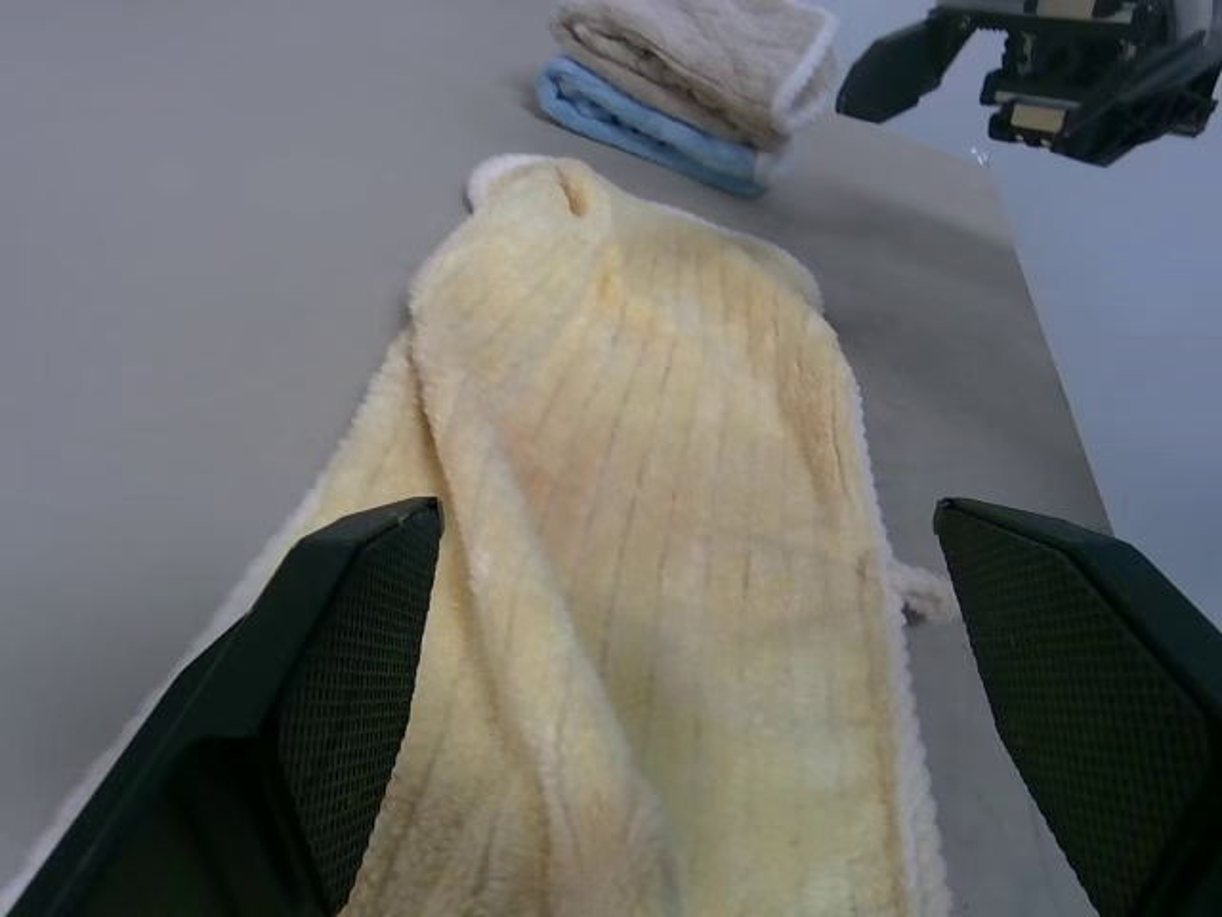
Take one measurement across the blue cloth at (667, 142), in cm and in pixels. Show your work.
Actual span ≈ 14.5 cm
Edge pixels: (539, 79), (764, 189)
Span in pixels = sqrt((764 - 539)^2 + (189 - 79)^2) = 250 px
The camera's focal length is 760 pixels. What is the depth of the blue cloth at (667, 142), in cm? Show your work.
Depth = focal length * actual span / span in pixels = 760 * 14.5 / 250 = 44.1 cm
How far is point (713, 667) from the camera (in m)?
0.19
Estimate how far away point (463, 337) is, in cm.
25.0
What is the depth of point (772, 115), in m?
0.39
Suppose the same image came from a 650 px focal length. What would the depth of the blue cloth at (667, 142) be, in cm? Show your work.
Depth = focal length * actual span / span in pixels = 650 * 14.5 / 250 = 37.7 cm
